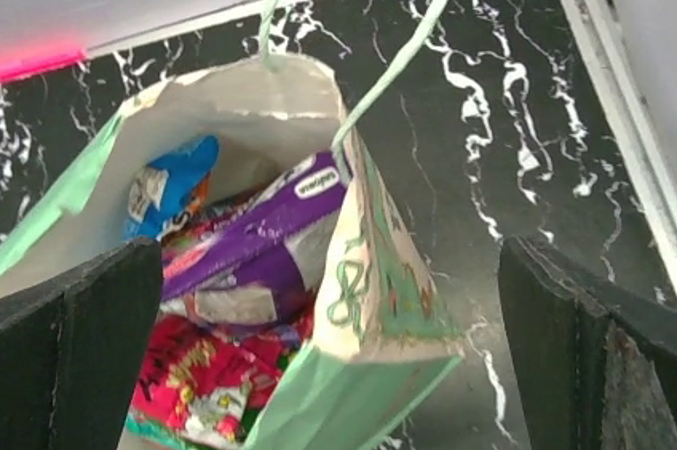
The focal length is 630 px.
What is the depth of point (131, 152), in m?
0.294
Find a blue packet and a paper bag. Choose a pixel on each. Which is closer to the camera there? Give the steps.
Blue packet: at (170, 185), depth ≈ 33.7 cm
Paper bag: at (384, 347), depth ≈ 26.7 cm
Depths: 26.7 < 33.7
Closer: paper bag
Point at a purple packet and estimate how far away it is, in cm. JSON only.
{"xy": [248, 278], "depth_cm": 30.0}
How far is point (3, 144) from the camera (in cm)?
54.6
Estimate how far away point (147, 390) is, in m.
0.314
